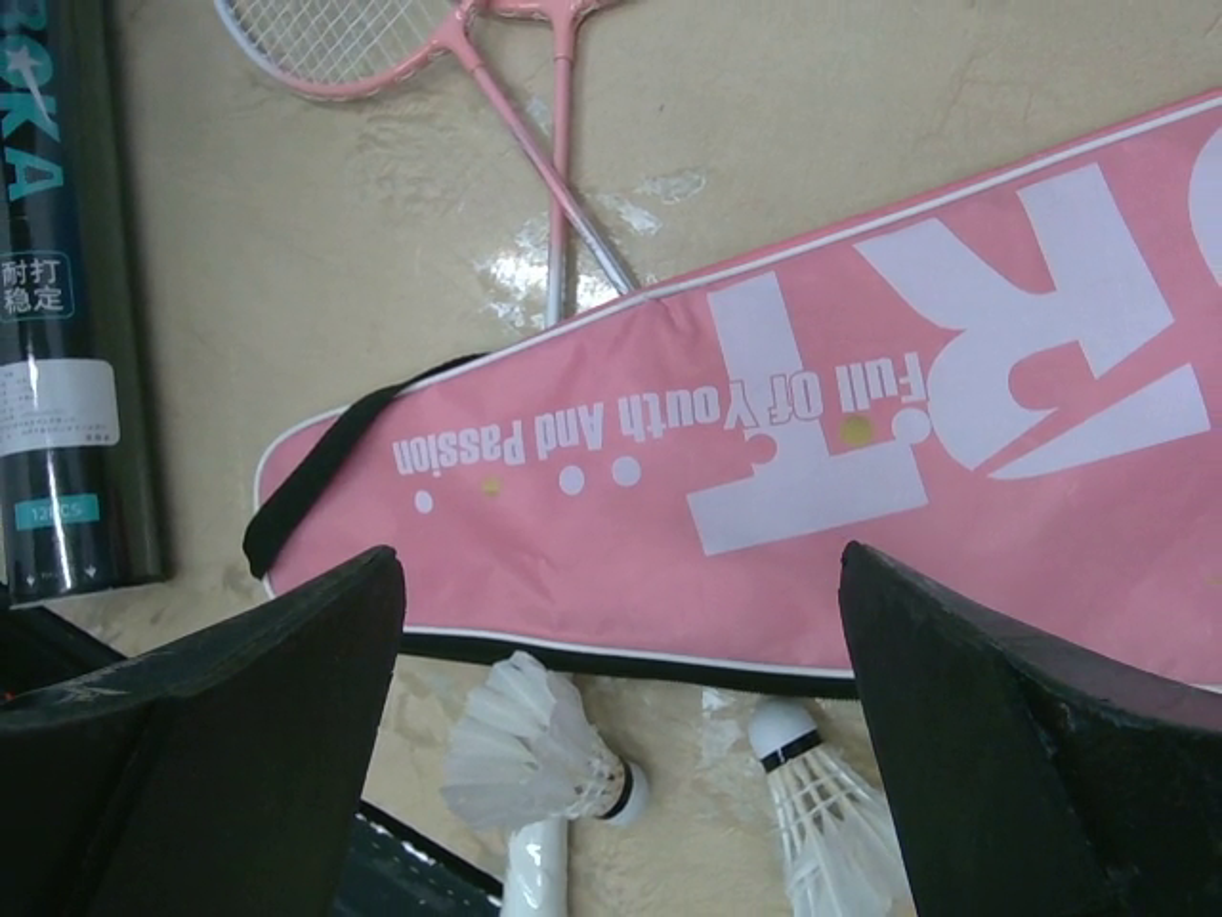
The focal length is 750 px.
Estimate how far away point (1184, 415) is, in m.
0.241
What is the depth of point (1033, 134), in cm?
28.6
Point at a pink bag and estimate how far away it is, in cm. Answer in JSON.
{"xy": [965, 381], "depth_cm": 26.1}
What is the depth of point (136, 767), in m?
0.068
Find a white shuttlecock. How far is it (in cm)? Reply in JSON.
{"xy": [527, 759], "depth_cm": 27.5}
